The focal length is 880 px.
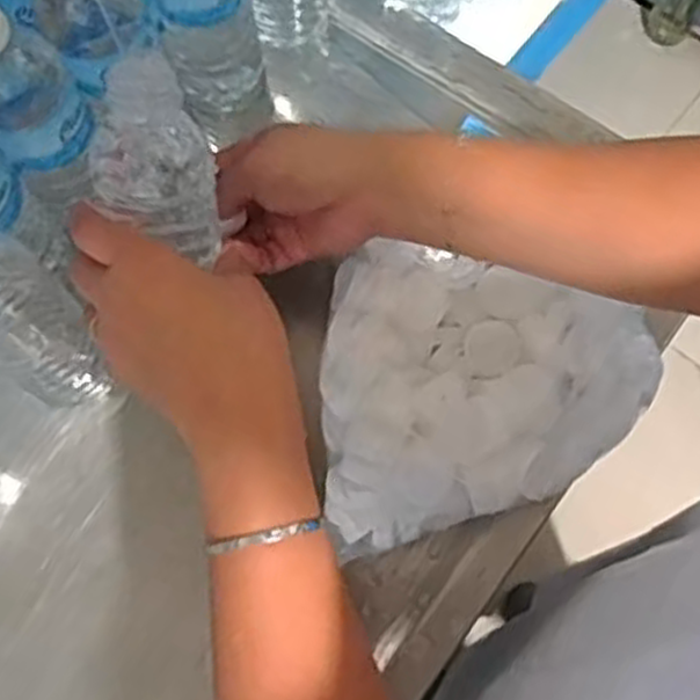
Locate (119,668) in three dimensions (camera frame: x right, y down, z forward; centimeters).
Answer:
(-13.1, 18.3, 50.9)

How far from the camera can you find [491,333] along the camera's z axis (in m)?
0.510

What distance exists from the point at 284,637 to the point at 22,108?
30.5cm

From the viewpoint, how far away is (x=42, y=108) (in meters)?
0.479

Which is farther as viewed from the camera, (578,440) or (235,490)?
(578,440)

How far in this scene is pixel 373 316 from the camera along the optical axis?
49.9 centimetres

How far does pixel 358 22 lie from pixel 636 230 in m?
0.317

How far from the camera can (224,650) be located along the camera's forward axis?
13.75 inches

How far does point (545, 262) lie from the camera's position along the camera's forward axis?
42.6cm

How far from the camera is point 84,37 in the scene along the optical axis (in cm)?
47.7

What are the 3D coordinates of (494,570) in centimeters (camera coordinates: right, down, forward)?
(8.3, 12.7, 49.6)

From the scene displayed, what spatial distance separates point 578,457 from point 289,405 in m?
0.189

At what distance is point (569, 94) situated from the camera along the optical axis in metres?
1.624

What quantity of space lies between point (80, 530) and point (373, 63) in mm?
362

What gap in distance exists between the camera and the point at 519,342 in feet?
1.635

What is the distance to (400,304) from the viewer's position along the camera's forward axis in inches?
19.88

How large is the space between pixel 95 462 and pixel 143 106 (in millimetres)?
227

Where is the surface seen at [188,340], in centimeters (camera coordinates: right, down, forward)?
(-6.8, -0.4, 38.4)

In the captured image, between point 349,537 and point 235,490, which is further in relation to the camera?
point 349,537

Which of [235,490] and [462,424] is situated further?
[462,424]

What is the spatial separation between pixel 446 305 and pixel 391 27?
0.737 ft
